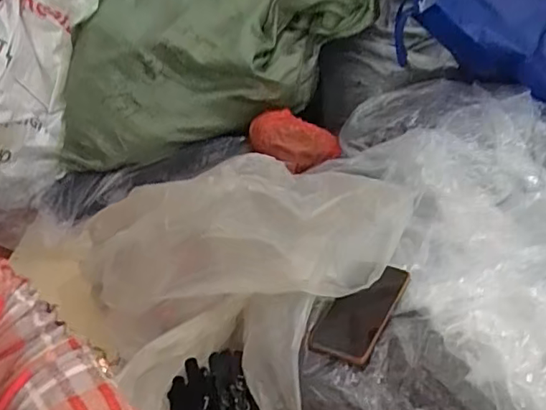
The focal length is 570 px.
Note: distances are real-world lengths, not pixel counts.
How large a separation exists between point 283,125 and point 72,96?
493 mm

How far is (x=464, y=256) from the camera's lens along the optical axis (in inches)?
32.19

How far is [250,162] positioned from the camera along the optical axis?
0.83 metres

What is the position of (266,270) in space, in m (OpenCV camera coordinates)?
(-0.009, 0.088, 0.763)

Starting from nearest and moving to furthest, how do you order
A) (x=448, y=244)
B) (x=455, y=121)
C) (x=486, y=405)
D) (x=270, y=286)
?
(x=486, y=405) → (x=270, y=286) → (x=448, y=244) → (x=455, y=121)

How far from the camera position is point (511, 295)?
2.119ft

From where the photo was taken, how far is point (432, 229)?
852 mm

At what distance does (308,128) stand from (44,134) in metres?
0.59

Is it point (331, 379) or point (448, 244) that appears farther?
point (448, 244)

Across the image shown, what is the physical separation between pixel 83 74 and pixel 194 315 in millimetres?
719

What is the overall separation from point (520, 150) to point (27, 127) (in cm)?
101.8

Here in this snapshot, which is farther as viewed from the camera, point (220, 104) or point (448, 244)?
point (220, 104)

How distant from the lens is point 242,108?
123.3cm

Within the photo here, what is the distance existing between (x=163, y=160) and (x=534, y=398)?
0.88 meters

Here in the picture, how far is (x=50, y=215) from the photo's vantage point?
3.942ft

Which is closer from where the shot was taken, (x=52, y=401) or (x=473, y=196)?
(x=52, y=401)

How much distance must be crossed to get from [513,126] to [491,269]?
1.462 ft

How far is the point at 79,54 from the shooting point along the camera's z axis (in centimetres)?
132.3

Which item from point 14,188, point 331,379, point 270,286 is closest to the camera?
point 331,379

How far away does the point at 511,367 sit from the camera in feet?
2.01

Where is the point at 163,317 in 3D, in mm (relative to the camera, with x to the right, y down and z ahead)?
(-161, 166, 840)

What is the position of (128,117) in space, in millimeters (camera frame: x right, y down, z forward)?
(-314, -190, 1247)

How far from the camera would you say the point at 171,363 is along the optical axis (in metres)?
0.82
